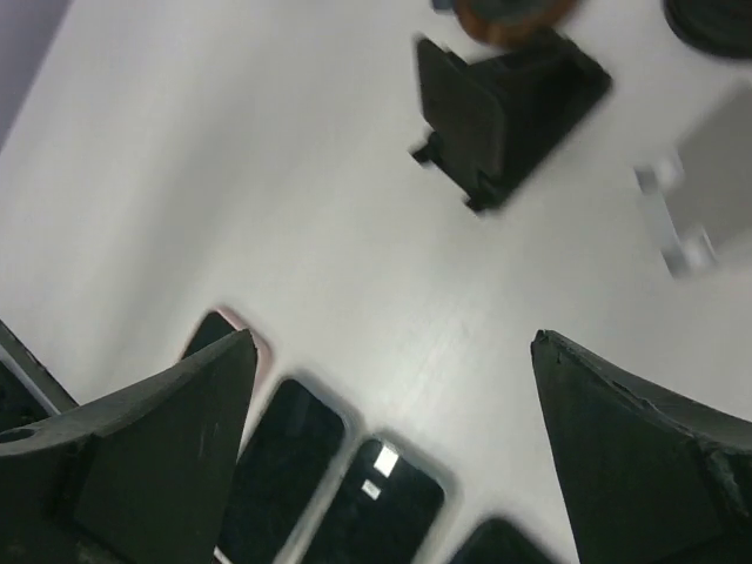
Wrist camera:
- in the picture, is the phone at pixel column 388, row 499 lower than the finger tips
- Yes.
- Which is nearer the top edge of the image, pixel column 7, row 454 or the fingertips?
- The fingertips.
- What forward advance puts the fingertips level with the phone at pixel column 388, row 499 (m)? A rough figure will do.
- 0.02 m.
